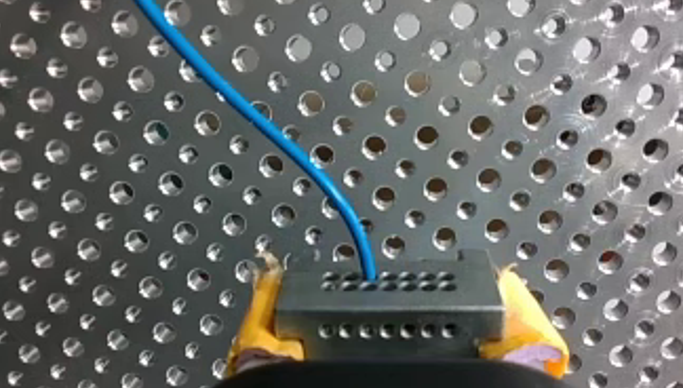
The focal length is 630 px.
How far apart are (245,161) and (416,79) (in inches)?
2.83

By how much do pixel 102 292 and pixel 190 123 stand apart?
0.083 metres

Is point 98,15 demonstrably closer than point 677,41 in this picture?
No

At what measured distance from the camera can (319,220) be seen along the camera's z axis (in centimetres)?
24.8

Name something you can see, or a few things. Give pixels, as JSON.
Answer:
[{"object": "grey connector block", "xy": [393, 302]}, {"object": "blue cable", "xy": [245, 112]}]

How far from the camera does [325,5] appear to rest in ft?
0.748

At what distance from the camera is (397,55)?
9.04 inches

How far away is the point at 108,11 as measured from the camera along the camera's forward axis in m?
0.237

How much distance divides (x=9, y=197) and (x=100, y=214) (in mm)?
36

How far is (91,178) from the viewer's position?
256 mm

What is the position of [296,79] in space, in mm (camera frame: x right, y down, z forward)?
(-17, -42, 236)

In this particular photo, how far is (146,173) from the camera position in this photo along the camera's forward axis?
0.824 feet

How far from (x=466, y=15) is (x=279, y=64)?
7.0 cm

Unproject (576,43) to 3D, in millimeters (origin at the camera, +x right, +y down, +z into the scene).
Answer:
(83, -53, 222)

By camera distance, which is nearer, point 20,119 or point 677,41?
point 677,41

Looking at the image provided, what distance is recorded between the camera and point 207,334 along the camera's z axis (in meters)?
0.266

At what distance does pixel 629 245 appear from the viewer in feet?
0.777
